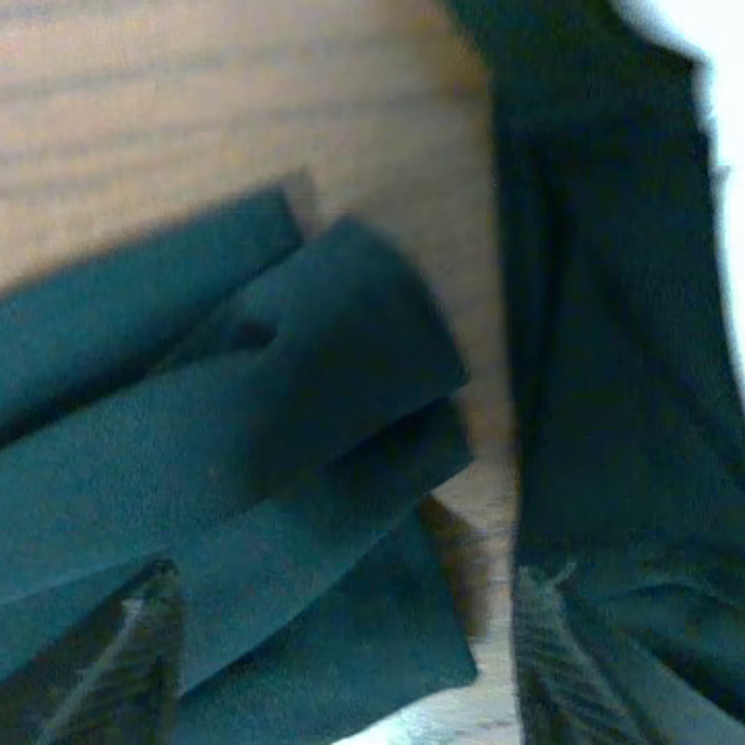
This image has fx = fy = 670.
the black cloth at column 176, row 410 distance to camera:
15.1 cm.
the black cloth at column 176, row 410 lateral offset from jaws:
3.9 cm left.
